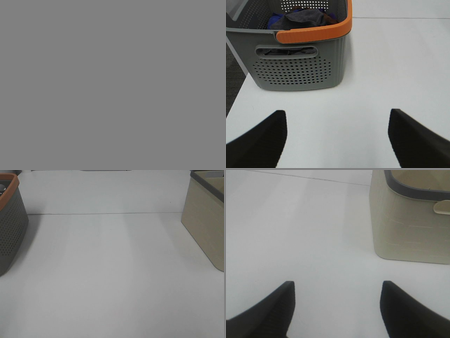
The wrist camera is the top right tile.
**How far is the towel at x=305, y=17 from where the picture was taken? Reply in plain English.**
The distance between the lens and the towel at x=305, y=17 is 522 mm.

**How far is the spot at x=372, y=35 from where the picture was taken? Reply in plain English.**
The distance between the lens and the spot at x=372, y=35 is 625 mm.

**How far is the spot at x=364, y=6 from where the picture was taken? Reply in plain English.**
The distance between the lens and the spot at x=364, y=6 is 770 mm.

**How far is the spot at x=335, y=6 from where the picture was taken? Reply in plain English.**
The distance between the lens and the spot at x=335, y=6 is 618 mm.

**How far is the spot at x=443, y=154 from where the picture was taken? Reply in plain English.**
The distance between the lens and the spot at x=443, y=154 is 67 mm.

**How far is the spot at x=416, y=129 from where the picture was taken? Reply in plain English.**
The distance between the lens and the spot at x=416, y=129 is 90 mm.

